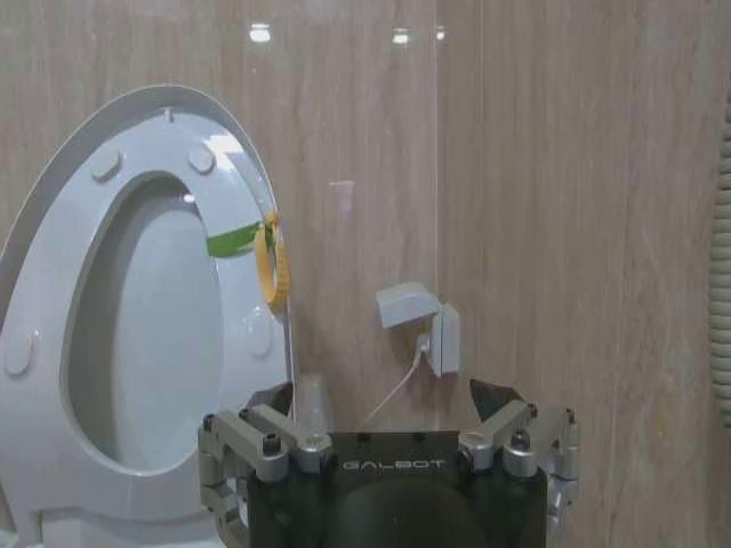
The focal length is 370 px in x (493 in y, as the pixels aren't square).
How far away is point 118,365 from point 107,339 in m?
0.031

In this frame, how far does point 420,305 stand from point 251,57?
517 mm

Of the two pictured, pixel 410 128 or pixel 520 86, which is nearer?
pixel 520 86

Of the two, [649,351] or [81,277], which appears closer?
[649,351]

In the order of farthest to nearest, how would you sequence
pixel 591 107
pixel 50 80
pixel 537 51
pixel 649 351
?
pixel 50 80 → pixel 537 51 → pixel 591 107 → pixel 649 351

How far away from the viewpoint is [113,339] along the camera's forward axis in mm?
516

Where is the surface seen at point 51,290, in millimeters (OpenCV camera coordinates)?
(-420, 11, 476)

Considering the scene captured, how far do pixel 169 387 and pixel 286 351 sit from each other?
0.636 ft

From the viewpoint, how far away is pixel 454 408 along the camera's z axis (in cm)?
72.9

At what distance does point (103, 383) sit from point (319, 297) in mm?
389

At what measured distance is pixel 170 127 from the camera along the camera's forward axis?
524mm

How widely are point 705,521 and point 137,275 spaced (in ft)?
2.073

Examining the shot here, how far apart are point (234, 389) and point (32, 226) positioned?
346 millimetres

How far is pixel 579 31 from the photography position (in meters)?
0.375

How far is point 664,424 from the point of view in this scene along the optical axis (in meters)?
0.272

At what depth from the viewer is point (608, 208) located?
33.1 cm

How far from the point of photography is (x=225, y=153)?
1.676 feet

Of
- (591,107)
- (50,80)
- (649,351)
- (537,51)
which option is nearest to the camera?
(649,351)

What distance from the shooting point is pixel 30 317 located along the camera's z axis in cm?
46.5

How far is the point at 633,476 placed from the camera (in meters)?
0.300

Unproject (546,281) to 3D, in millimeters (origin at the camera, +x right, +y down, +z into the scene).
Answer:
(199, 2, 424)

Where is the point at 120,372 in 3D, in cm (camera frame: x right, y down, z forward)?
(-35.6, 9.9, 51.5)
